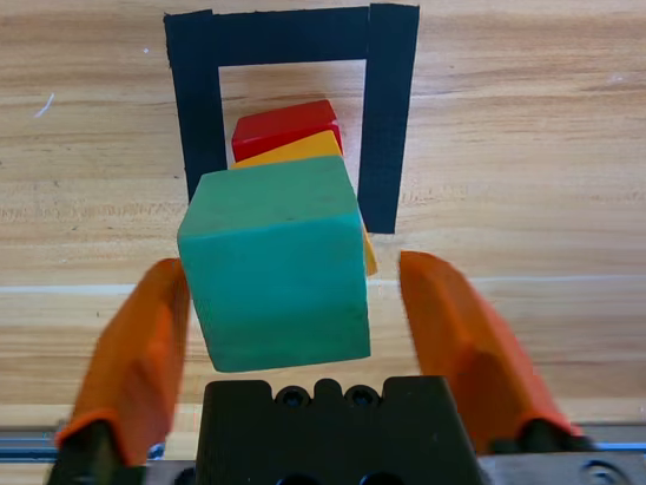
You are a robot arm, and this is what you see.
1. how wide would u say the small matte teal-green cube is
[mm]
Approx. 42 millimeters.
2. i need the depth for the small matte teal-green cube
[mm]
Approx. 109 millimeters.
